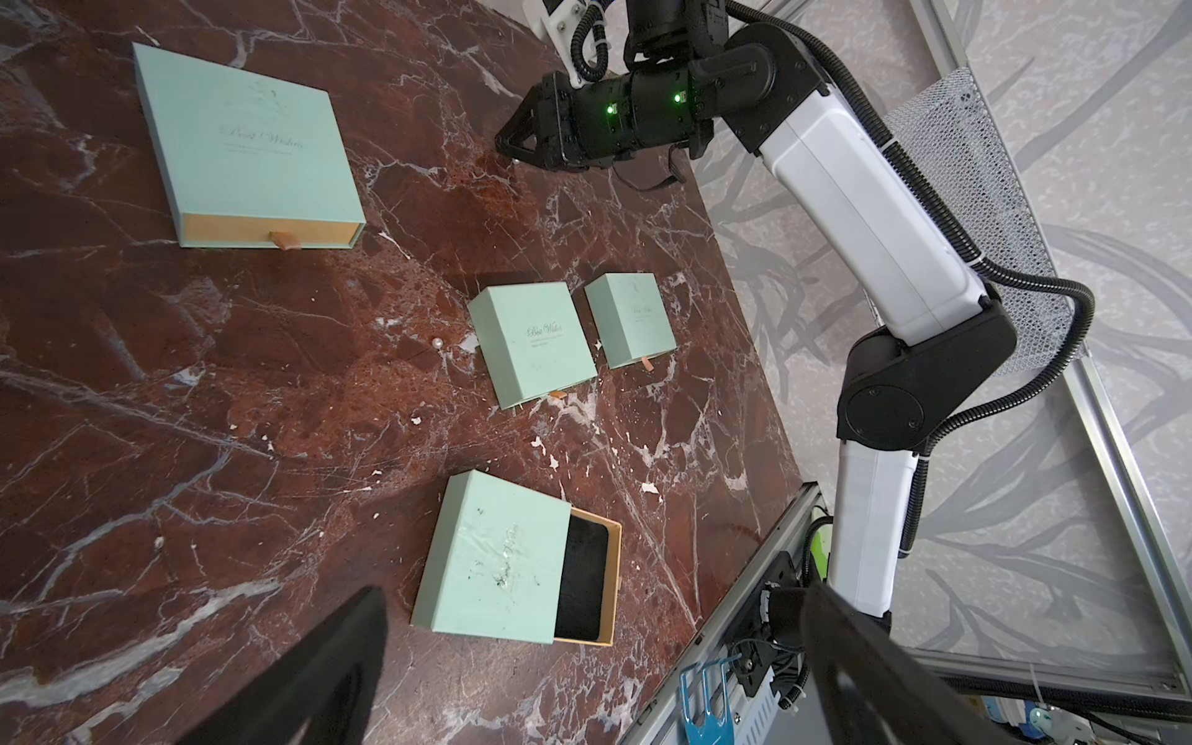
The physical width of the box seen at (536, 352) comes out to 94 mm.
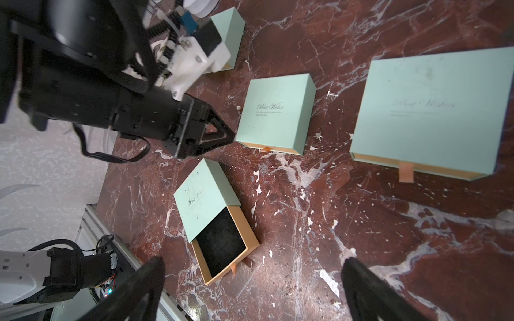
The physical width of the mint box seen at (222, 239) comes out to 97 mm.
